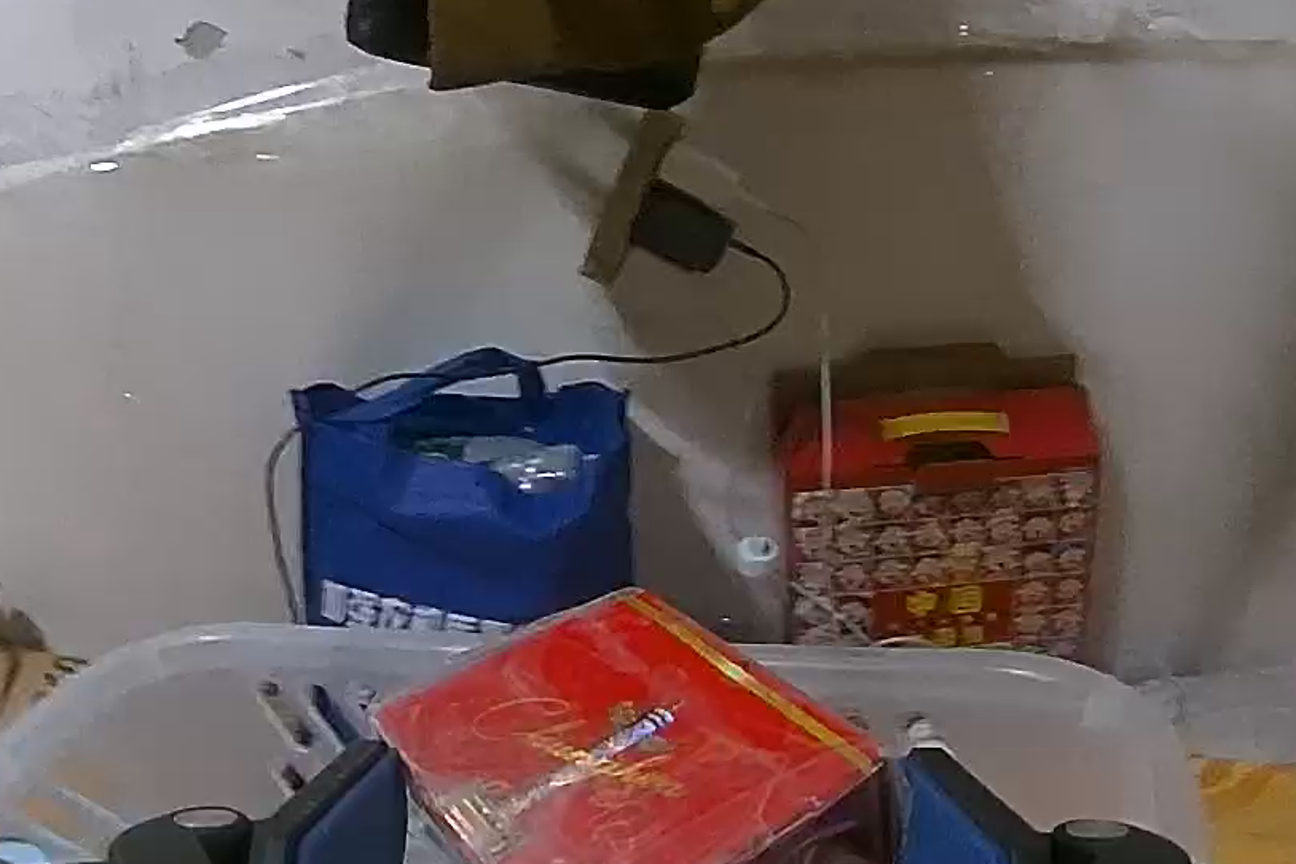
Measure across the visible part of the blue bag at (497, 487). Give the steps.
Actual size ~ 24.3 cm
Edges: (302, 498), (628, 480)
Apparent size = sqrt((628 - 302)**2 + (498 - 480)**2) = 326 px
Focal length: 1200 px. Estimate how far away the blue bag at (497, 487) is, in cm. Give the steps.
Depth = focal length * actual size / apparent size = 1200 * 24.3 / 326 = 89.4 cm
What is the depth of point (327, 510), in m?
0.86
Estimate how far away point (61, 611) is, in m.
1.01
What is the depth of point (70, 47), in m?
0.83
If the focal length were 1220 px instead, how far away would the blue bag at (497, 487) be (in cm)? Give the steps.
Depth = focal length * actual size / apparent size = 1220 * 24.3 / 326 = 90.9 cm
